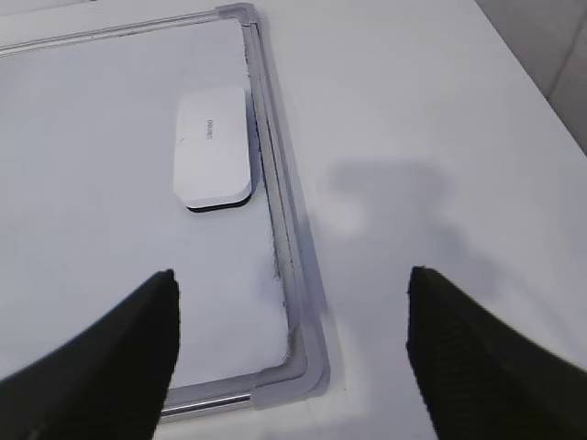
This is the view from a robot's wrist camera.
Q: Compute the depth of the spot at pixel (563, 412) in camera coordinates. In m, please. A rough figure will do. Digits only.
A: 0.06
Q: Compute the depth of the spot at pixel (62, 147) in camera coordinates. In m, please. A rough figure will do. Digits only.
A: 0.43
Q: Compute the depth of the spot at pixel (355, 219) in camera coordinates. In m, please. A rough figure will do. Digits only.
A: 0.36
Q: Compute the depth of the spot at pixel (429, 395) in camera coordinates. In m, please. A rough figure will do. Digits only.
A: 0.10
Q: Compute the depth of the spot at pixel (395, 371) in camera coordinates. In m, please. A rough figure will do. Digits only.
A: 0.29
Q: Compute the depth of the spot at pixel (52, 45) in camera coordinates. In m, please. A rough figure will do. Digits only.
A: 0.53
